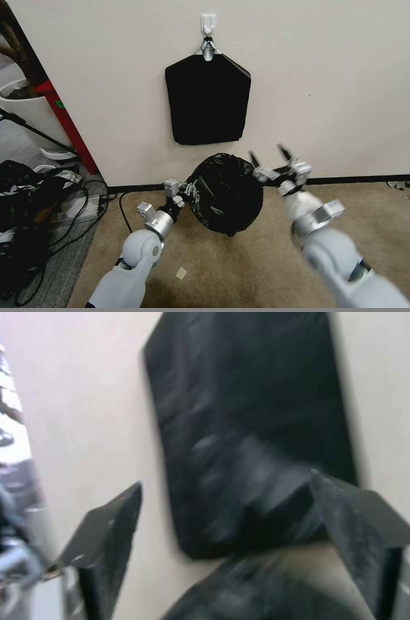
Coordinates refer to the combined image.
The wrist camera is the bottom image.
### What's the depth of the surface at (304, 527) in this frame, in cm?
Around 37.8 centimetres

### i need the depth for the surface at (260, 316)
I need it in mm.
Around 373 millimetres

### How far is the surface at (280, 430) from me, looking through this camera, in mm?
Around 386 millimetres

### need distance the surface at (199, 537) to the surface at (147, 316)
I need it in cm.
Around 30.7 centimetres

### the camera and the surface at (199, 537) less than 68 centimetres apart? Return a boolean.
True

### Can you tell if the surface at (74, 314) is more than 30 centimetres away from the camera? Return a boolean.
True

